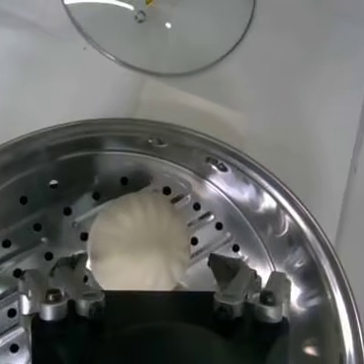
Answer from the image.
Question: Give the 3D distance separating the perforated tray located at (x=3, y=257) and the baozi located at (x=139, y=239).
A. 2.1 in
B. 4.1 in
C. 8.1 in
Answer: B

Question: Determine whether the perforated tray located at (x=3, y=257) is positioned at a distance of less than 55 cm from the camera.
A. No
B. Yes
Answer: B

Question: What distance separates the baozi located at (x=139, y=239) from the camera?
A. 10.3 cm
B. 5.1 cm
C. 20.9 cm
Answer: C

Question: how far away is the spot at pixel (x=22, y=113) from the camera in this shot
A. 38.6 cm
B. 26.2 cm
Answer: A

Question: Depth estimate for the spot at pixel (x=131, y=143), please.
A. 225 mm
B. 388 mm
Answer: A

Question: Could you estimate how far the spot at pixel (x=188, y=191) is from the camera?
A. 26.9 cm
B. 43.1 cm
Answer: A

